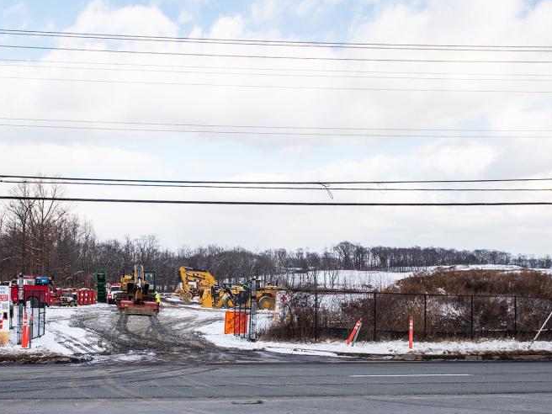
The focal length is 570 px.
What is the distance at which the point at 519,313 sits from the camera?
28.6 m

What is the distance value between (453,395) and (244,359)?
26.3 ft

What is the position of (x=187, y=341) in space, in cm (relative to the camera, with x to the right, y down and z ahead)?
(-358, 541, 2265)

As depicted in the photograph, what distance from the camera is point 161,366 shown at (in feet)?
51.8

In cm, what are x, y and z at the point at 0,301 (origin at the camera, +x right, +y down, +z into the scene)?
(-958, 329, 1943)

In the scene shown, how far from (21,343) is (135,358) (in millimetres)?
5183

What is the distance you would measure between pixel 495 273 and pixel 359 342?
20151 millimetres

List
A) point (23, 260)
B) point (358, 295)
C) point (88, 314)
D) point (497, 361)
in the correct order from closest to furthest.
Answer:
point (497, 361) → point (358, 295) → point (88, 314) → point (23, 260)

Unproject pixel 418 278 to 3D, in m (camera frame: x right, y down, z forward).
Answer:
(10.95, 5.56, 43.99)

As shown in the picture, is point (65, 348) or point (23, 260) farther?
point (23, 260)

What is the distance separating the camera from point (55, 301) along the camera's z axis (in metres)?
48.3

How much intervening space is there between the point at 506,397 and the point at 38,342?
55.4ft

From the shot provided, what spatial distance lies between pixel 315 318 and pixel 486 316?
9.77 m

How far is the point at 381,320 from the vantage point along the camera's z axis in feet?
87.7

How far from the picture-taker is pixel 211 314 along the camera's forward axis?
130 feet

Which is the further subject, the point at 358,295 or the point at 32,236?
the point at 32,236

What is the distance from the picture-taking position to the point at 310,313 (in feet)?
81.1

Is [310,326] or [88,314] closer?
[310,326]

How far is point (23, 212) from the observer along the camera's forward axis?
73815mm

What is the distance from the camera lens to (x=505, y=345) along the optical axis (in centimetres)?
2235

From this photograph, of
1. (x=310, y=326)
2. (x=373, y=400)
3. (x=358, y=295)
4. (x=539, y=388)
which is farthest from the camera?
(x=358, y=295)

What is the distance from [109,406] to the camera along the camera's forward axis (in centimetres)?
978

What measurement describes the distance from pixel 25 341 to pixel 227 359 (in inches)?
286
